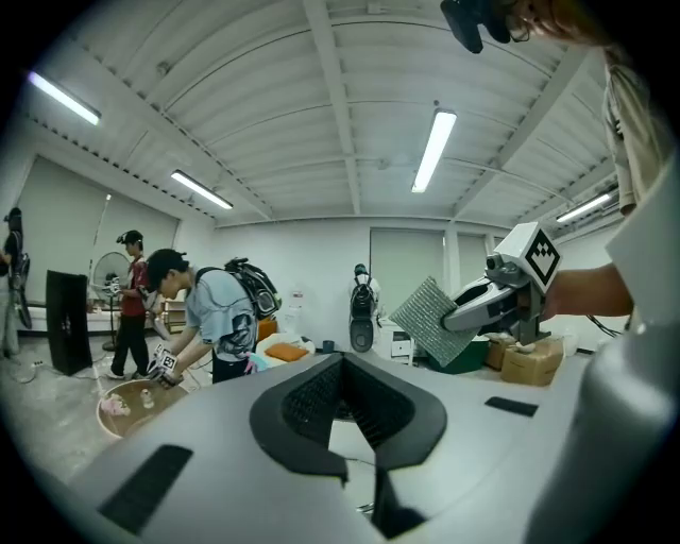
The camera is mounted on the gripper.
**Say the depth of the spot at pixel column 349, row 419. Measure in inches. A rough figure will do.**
16 inches.

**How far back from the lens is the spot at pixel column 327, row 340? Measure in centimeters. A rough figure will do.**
291 centimeters.

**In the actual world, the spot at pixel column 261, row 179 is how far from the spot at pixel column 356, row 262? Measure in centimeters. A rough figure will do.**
227 centimeters.

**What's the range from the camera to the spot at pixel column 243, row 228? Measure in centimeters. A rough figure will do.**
351 centimeters.

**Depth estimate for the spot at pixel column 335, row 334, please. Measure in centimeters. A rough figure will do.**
292 centimeters.

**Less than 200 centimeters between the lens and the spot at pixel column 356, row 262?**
No.

